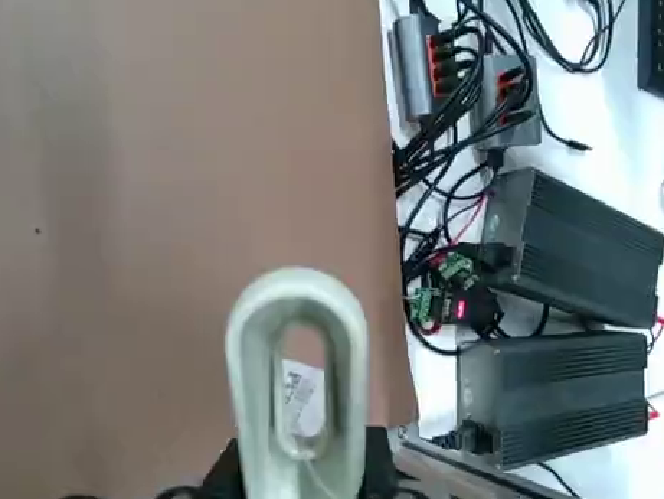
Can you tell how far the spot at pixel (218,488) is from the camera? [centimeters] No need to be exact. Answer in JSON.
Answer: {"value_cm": 11}
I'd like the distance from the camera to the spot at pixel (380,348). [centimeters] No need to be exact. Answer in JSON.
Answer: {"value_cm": 51}
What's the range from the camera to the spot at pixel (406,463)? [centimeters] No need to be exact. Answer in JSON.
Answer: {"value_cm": 45}
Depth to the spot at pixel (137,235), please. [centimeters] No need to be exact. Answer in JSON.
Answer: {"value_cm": 41}
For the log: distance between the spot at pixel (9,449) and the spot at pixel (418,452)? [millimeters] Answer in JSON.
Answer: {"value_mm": 310}
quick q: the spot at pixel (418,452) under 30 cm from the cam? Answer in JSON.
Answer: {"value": false}
